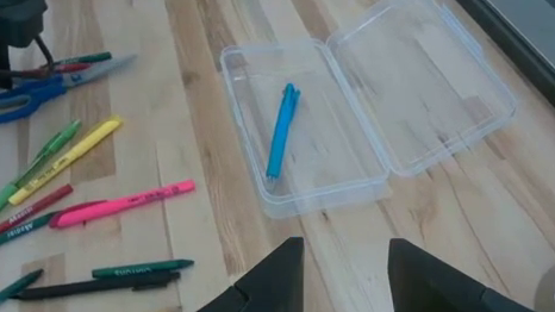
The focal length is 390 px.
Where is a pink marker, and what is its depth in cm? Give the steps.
Location: (91, 211)
Edges: (49, 222), (193, 183)
Size in pixels = √((193 − 49)² + (222 − 183)²) = 149 px
Actual size ≈ 13.7 cm
Distance = focal length × actual size ÷ size in pixels = 390 × 13.7 ÷ 149 = 35.9 cm
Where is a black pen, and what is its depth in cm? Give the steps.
Location: (151, 280)
Edges: (13, 297), (179, 277)
Size in pixels = √((179 − 13)² + (297 − 277)²) = 167 px
Actual size ≈ 14.2 cm
Distance = focal length × actual size ÷ size in pixels = 390 × 14.2 ÷ 167 = 33.2 cm
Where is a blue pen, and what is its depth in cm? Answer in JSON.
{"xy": [292, 93], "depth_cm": 44.3}
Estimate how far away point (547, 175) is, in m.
0.400
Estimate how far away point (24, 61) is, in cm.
49.7
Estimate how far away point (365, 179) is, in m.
0.400
